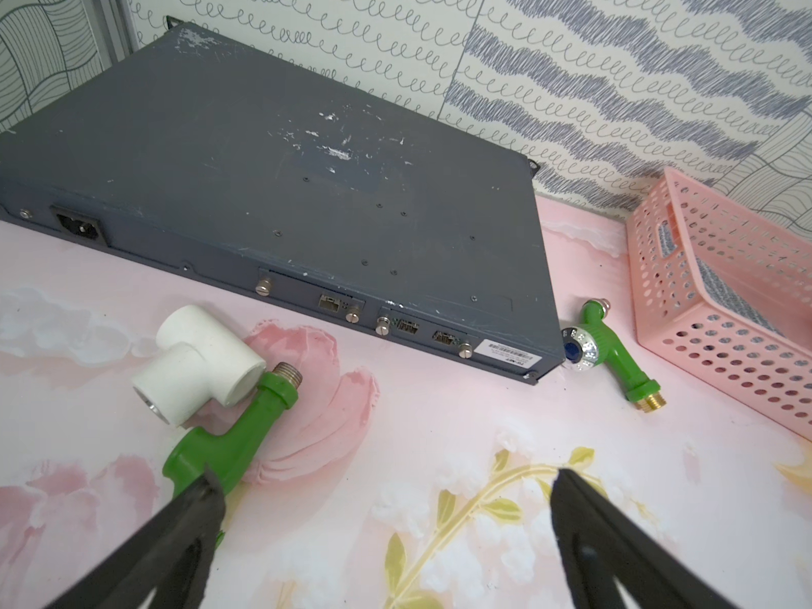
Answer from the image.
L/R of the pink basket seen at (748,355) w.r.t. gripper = right
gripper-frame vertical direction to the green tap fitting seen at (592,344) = down
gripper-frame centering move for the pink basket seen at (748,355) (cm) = 34.1 to the right, 10.5 down
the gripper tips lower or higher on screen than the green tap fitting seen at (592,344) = lower
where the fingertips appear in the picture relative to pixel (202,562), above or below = above
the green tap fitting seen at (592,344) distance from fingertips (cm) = 26.9
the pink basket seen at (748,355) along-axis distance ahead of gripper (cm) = 20.3
